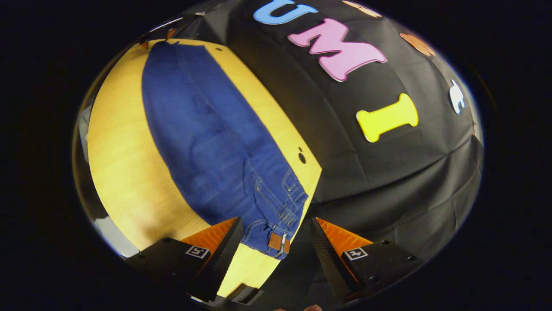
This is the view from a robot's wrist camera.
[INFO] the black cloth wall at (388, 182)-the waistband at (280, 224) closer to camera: the waistband
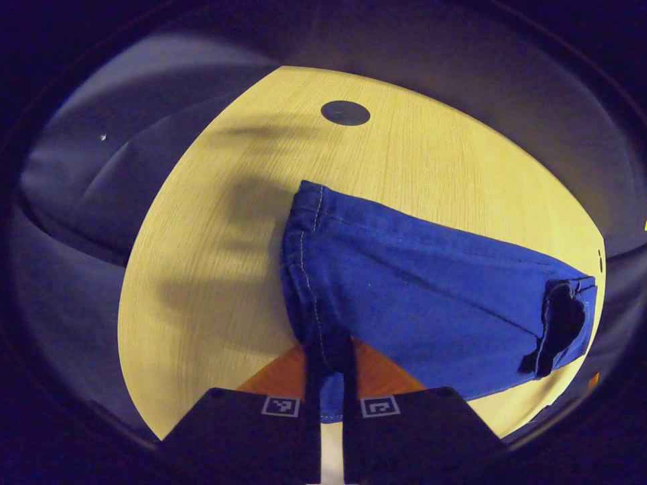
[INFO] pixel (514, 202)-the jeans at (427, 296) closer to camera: the jeans at (427, 296)
